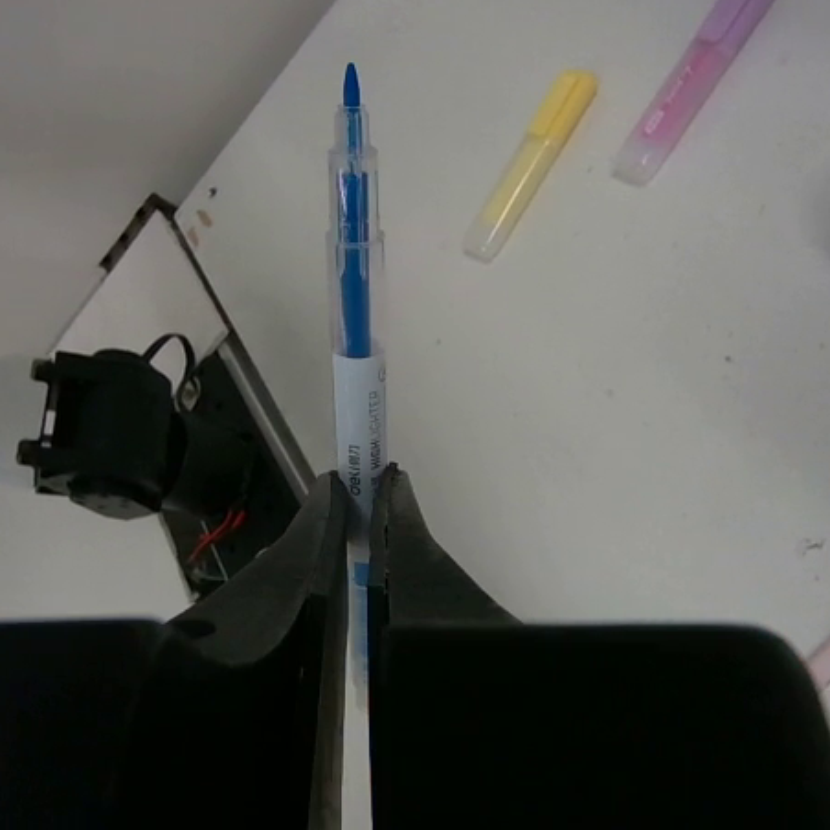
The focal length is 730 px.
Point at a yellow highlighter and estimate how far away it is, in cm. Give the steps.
Position in the image: (572, 90)
Opposite edges: (471, 256), (585, 72)
Size in the image = √((585 - 471)² + (256 - 72)²) = 216 px
Physical size ≈ 12.0 cm
Depth = focal length × physical size / size in the image = 730 × 12.0 / 216 = 40.6 cm
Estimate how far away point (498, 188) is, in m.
0.422
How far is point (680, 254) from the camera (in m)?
0.354
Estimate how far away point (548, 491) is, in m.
0.361
